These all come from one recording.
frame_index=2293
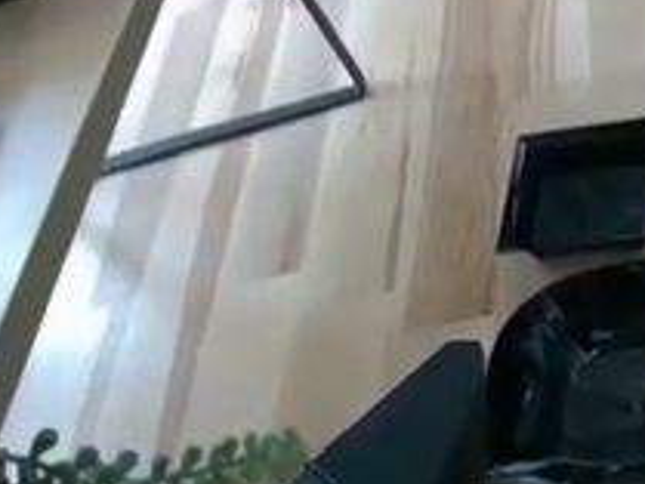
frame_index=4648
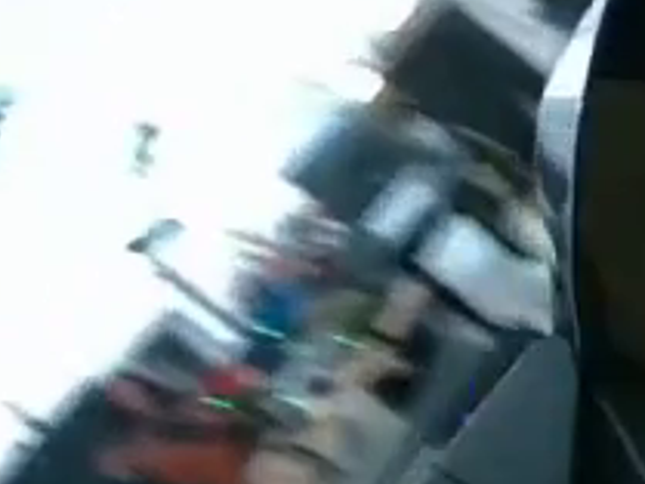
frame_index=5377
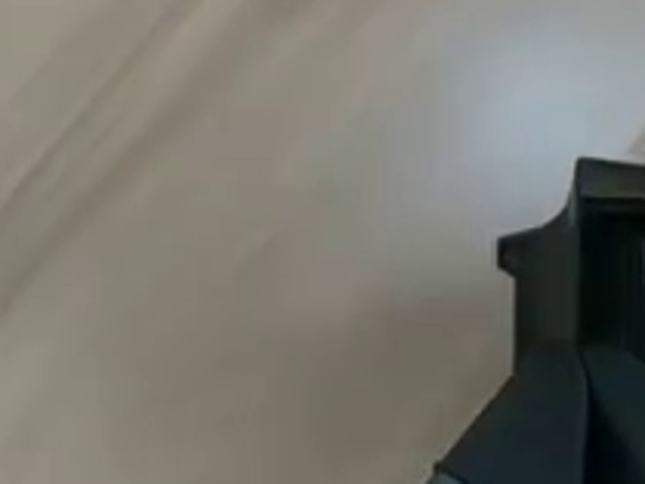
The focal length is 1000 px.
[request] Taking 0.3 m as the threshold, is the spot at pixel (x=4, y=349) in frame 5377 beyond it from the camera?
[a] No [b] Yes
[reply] a
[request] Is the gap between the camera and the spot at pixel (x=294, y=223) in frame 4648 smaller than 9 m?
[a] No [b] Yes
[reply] b
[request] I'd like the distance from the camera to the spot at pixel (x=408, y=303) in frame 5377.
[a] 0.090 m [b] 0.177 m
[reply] b
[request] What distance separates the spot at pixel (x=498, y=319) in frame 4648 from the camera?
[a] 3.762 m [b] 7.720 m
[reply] a
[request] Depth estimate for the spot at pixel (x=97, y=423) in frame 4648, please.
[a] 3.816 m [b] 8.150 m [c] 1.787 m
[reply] a
